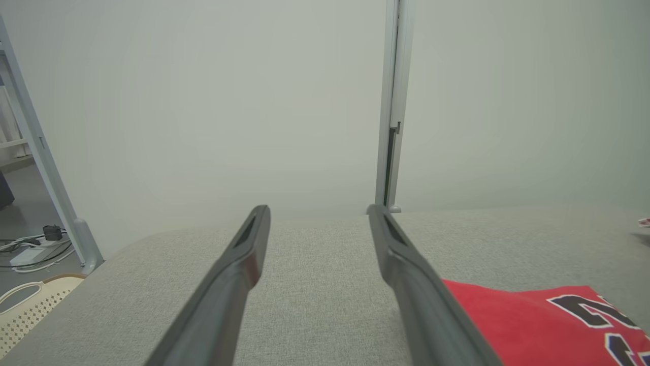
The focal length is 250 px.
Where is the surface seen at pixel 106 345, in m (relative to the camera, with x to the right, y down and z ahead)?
(-0.224, 0.155, 0.243)

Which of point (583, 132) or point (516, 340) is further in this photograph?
point (583, 132)

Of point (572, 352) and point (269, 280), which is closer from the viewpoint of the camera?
point (572, 352)

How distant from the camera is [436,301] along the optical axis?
6.2 cm

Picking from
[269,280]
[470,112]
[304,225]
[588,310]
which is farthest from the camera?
[470,112]

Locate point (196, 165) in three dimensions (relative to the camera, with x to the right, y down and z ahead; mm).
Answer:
(-387, -88, 747)

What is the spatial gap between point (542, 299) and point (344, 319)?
7.79 inches

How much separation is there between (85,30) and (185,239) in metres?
0.629

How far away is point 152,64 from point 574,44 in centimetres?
112.8

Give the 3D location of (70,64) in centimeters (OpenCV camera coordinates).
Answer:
(-67.1, -34.5, 61.6)

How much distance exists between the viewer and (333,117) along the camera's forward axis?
27.83 inches

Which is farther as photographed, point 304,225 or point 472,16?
point 472,16

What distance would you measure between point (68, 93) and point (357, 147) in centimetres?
81.8

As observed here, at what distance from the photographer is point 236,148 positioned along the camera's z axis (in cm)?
73.2

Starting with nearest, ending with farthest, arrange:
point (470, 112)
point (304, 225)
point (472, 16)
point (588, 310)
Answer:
1. point (588, 310)
2. point (304, 225)
3. point (472, 16)
4. point (470, 112)

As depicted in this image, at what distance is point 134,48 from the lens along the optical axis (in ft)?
2.015

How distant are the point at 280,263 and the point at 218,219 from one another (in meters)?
0.546

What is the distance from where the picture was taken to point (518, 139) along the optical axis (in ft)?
2.391

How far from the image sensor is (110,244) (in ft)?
2.769

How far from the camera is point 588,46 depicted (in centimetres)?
62.6

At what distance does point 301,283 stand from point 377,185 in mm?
545

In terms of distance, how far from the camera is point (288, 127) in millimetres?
713

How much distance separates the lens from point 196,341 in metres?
0.054
